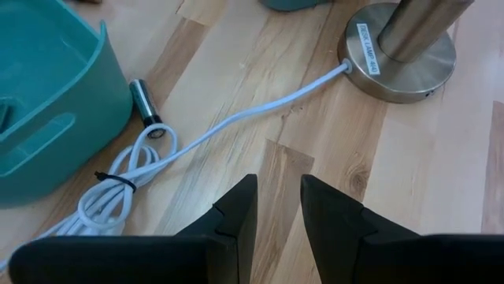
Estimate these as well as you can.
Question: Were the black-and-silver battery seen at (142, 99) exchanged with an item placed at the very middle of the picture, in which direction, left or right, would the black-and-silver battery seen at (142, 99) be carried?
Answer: right

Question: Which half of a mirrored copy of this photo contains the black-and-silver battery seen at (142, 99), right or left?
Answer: right

